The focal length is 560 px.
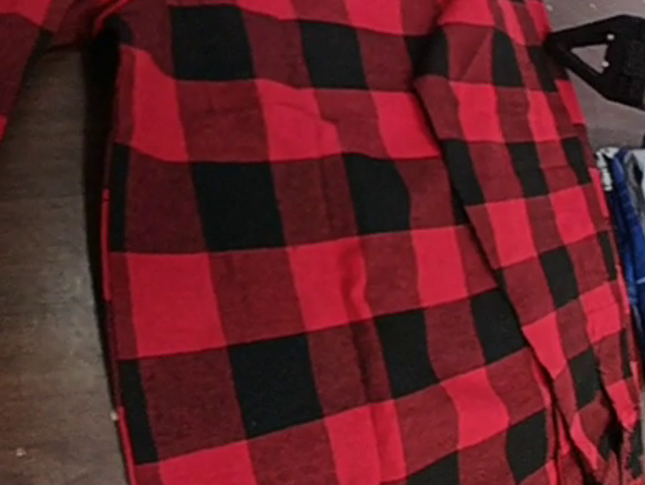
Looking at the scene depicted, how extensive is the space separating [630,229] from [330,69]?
0.294m

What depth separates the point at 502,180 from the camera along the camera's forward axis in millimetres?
333

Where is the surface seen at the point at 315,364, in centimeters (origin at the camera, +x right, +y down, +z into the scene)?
(-0.3, 5.3, 24.3)

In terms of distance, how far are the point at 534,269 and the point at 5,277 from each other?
292mm

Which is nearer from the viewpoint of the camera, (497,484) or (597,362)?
(497,484)

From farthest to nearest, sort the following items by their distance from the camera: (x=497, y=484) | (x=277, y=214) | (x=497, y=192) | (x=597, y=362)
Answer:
(x=597, y=362)
(x=497, y=192)
(x=497, y=484)
(x=277, y=214)

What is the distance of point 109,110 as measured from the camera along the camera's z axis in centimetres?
21.5

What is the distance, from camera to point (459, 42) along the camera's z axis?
0.322 m

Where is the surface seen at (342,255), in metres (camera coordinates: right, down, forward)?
(0.009, 0.006, 0.261)

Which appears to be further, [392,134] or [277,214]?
[392,134]

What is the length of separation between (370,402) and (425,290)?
0.223 feet

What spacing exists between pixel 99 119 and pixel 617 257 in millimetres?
379

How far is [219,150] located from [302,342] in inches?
3.57

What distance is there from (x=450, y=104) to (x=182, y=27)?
0.527ft

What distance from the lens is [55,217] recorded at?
0.643 ft

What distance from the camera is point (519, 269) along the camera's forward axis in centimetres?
32.8

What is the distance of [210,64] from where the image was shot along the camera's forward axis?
24.0cm

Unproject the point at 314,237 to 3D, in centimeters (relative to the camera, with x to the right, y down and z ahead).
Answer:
(-0.4, -0.2, 25.6)

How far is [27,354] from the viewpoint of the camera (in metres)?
0.181

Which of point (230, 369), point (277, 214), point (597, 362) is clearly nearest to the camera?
point (230, 369)

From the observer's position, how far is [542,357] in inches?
12.74

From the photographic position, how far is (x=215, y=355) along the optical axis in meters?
0.219

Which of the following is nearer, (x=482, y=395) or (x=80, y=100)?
(x=80, y=100)
